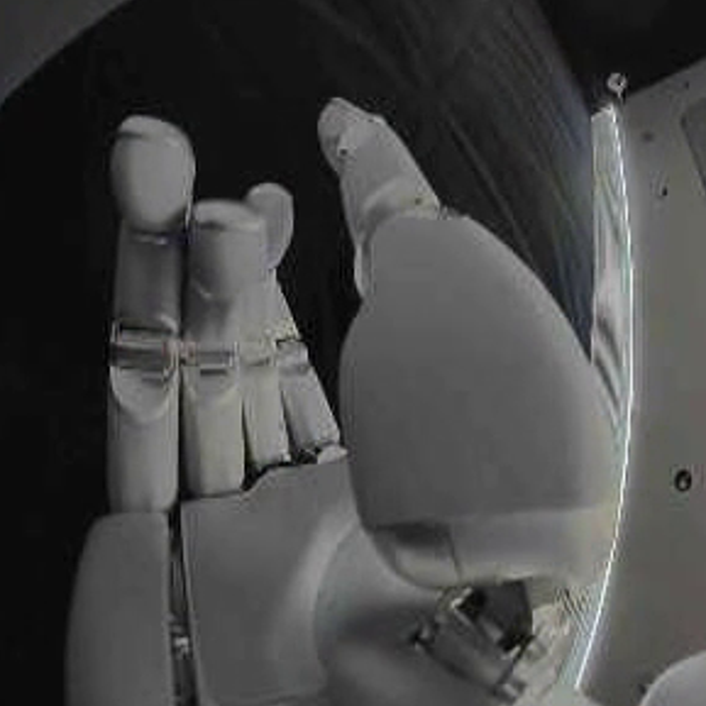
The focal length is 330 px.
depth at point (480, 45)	46 inches
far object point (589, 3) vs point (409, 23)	point (589, 3)
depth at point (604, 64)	80 inches
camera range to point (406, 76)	34 inches
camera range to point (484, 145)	43 inches
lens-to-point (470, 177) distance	41 inches
